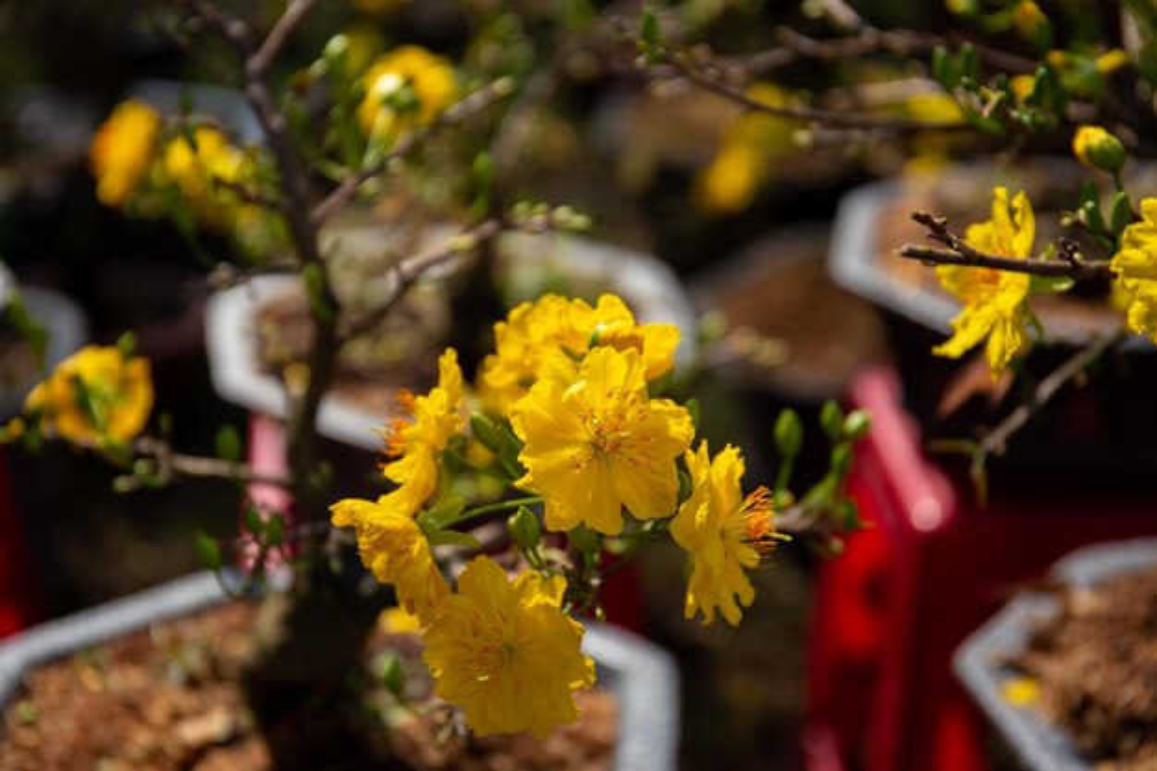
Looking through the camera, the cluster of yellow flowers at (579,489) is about 53.9 cm away.
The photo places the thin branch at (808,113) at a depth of 68.3 cm.
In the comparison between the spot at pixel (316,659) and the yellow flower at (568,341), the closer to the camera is the yellow flower at (568,341).
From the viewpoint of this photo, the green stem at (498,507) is 56.1 cm away.
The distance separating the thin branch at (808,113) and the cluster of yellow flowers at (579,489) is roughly 19.1 cm.
